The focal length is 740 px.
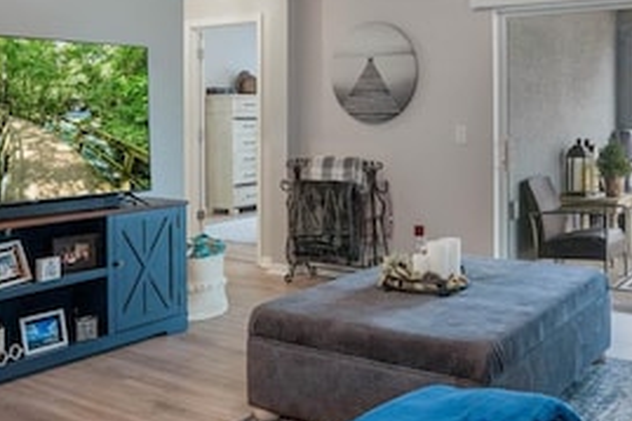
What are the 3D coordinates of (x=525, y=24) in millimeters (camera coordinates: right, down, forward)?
(1437, -1270, 4861)

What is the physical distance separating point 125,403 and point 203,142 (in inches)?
188

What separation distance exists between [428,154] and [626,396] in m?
2.44

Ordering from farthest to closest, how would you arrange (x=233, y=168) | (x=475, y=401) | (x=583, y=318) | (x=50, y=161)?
(x=233, y=168)
(x=50, y=161)
(x=583, y=318)
(x=475, y=401)

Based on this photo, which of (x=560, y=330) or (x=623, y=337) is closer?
(x=560, y=330)

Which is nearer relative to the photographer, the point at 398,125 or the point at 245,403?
the point at 245,403

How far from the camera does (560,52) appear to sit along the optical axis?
481cm

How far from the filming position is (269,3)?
19.4 feet

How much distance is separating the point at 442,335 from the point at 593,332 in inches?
42.5

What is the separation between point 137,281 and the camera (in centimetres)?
426

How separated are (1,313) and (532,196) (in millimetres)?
3255

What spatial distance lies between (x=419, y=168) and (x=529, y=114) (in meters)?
0.89

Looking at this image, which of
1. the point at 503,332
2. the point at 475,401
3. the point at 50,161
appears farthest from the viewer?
the point at 50,161

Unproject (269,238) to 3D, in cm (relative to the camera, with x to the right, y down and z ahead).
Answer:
(-35, 20, 611)

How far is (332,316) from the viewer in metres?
3.03

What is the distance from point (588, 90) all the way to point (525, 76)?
1.48ft

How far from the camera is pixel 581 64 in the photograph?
186 inches

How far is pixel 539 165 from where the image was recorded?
4997 mm

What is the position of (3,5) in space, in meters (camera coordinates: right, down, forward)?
(-1.64, -1.10, 4.02)

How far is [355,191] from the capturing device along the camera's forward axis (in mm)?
5412

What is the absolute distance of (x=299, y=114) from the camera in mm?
5939

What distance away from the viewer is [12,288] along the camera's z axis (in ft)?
12.4
